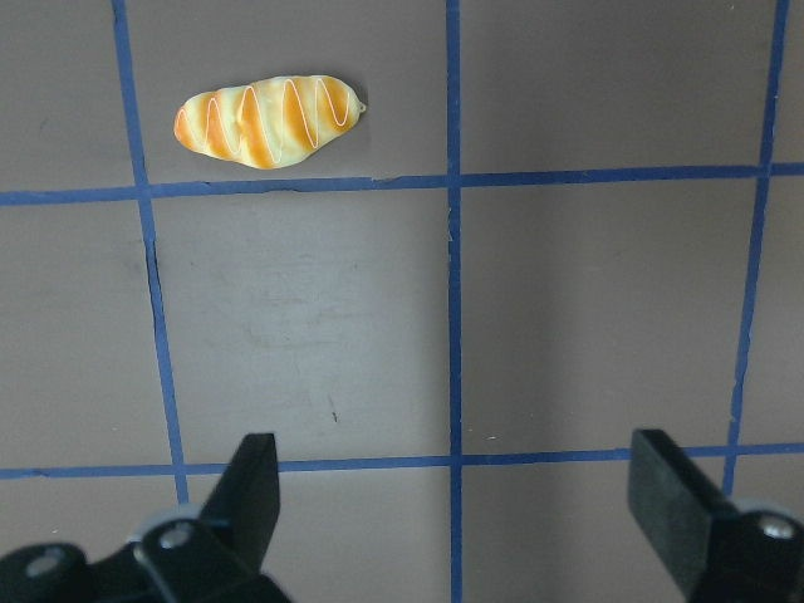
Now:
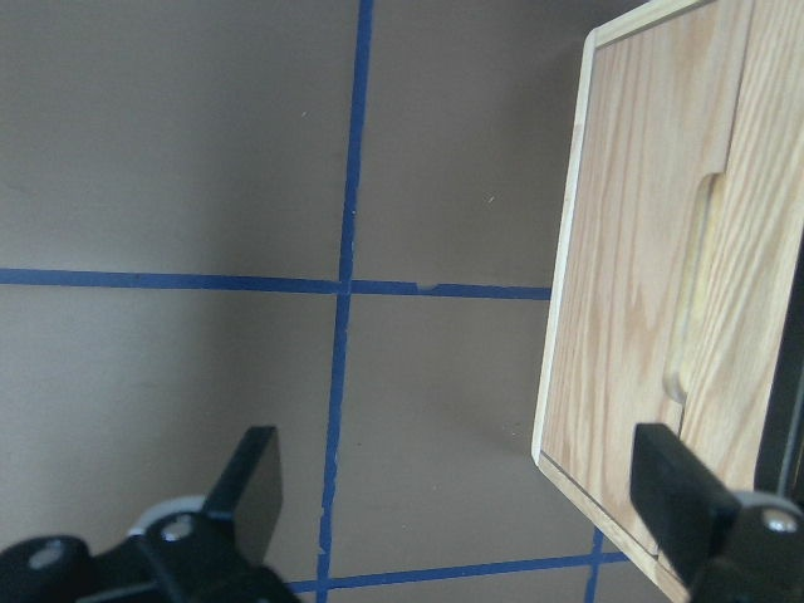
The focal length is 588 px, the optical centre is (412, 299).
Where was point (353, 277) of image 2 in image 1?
[773, 160]
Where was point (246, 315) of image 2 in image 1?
[676, 203]
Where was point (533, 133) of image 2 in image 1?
out of view
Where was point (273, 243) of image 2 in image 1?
[701, 134]
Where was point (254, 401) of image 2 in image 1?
[679, 281]
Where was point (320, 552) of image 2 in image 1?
[732, 419]
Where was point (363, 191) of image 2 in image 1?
[785, 76]
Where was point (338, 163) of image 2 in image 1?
[762, 52]
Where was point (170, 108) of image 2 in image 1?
[617, 21]
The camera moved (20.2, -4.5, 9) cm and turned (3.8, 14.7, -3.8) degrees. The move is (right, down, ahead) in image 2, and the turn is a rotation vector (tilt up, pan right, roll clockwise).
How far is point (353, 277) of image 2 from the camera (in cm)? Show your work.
Match in image 1: (773, 160)
Lens distortion: small
Without the rotation = (773, 160) rotated by (-3.8, -14.7, 3.8) degrees = (593, 230)
Parallax in x = 593 − 353 = 240 px
Pixels from centre = 593 − 412 = 181 px
Depth = (focal length × move right − pixels from centre × move ahead) / parallax = (588 × 20.2 − 181 × 9) / 240 = (11877.6 − 1629) / 240 = 10248.6 / 240 = 42.7 cm
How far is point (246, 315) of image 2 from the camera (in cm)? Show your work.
Match in image 1: (676, 203)
Lens distortion: small
Without the rotation = (676, 203) rotated by (-3.8, -14.7, 3.8) degrees = (513, 260)
Parallax in x = 513 − 246 = 267 px
Pixels from centre = 513 − 412 = 101 px
Depth = (focal length × move right − pixels from centre × move ahead) / parallax = (588 × 20.2 − 101 × 9) / 267 = (11877.6 − 909) / 267 = 10968.6 / 267 = 41.1 cm
